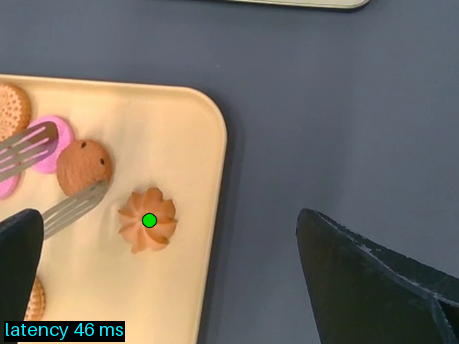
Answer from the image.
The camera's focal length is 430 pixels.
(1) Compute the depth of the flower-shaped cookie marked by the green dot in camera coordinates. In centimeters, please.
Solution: 28.7 centimeters
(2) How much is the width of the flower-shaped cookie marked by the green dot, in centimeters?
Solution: 3.9 centimeters
